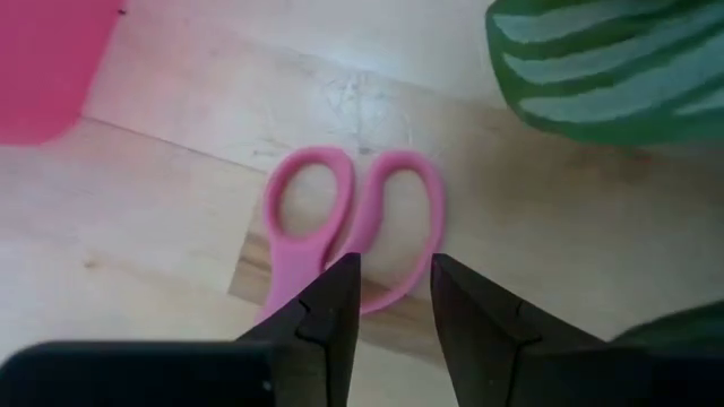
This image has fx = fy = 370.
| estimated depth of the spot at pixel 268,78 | 129 millimetres |
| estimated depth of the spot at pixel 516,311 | 68 millimetres |
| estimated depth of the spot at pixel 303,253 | 124 millimetres |
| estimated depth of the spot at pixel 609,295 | 117 millimetres |
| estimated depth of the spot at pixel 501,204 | 121 millimetres |
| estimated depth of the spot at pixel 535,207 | 120 millimetres |
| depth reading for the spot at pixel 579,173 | 119 millimetres |
